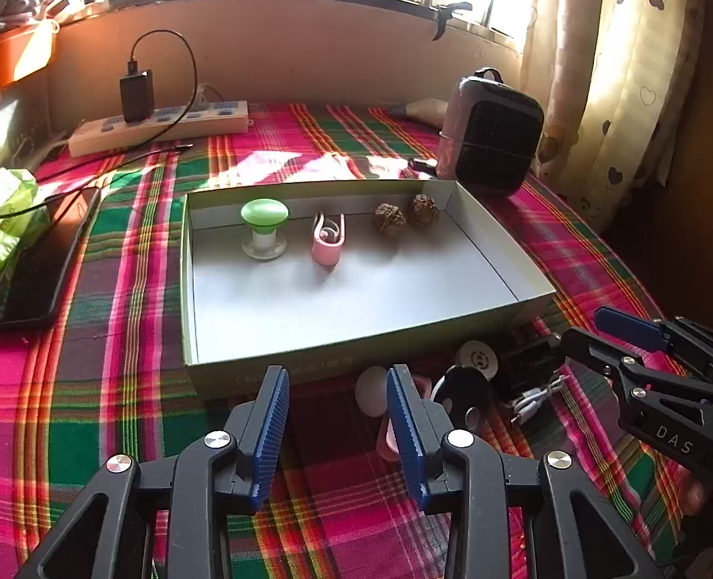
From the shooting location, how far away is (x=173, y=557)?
39 millimetres

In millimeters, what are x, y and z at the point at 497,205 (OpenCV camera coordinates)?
(168, -99, 366)

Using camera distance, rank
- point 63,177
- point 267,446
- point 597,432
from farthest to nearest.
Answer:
point 63,177
point 597,432
point 267,446

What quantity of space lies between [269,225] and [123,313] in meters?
0.11

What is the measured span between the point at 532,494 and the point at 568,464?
12mm

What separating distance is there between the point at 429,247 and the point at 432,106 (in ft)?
1.19

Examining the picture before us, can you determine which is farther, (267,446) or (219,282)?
(219,282)

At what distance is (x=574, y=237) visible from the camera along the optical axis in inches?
14.34

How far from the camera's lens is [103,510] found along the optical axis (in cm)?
4.7

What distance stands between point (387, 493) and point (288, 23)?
1.976 feet

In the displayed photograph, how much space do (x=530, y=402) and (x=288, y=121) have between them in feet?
1.47

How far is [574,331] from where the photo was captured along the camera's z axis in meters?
0.16

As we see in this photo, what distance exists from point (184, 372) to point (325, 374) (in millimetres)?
78

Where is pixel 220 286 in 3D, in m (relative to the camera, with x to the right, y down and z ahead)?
(-0.088, -0.002, 0.206)

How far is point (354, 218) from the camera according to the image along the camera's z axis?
0.28 meters

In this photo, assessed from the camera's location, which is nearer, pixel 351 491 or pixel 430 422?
pixel 430 422

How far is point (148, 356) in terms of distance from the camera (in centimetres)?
16.3

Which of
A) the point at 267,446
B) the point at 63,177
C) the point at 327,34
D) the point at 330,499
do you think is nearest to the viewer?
the point at 267,446

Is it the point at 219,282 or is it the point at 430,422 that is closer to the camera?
the point at 430,422

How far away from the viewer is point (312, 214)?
0.27m

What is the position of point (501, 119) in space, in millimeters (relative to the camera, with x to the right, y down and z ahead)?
(154, -177, 297)

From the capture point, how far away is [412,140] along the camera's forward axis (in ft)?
1.51

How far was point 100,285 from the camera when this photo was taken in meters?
0.19
